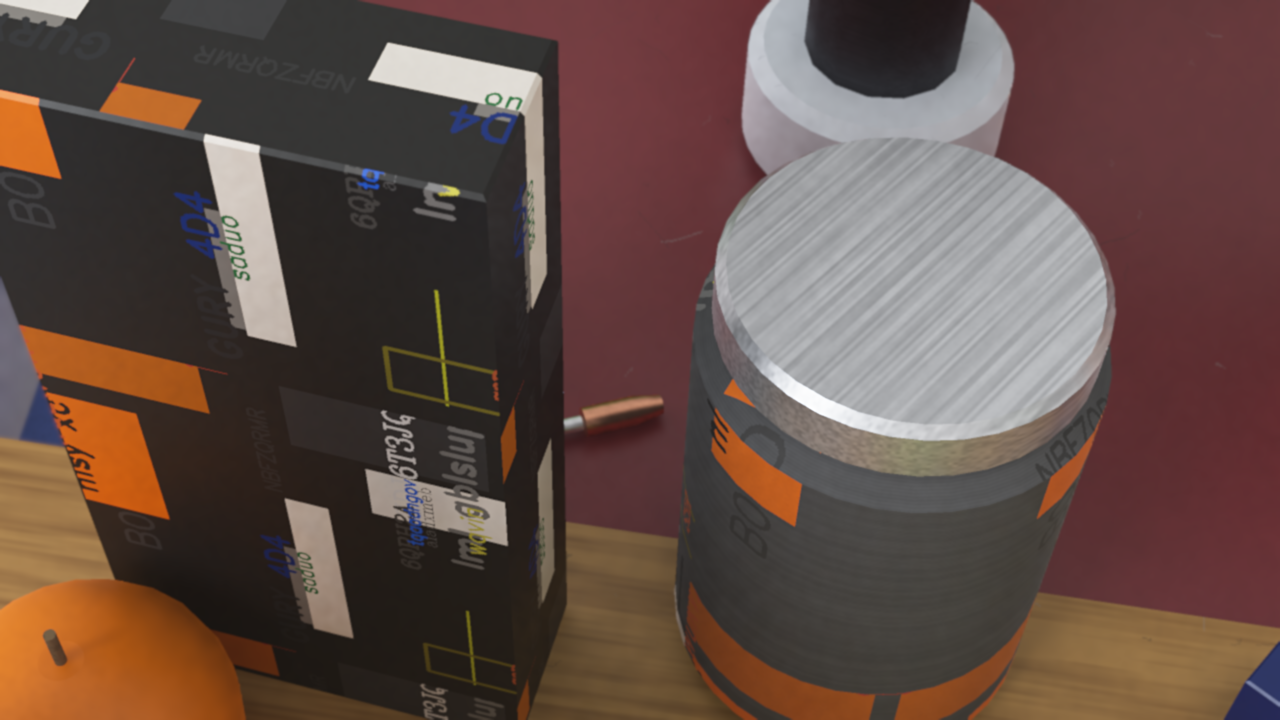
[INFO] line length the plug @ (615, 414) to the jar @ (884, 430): 15.3 cm
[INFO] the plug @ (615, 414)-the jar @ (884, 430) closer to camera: The jar
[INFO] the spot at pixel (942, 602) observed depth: 36.5 cm
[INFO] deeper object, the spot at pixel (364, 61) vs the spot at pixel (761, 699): The spot at pixel (761, 699)
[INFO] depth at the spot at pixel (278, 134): 28.8 cm
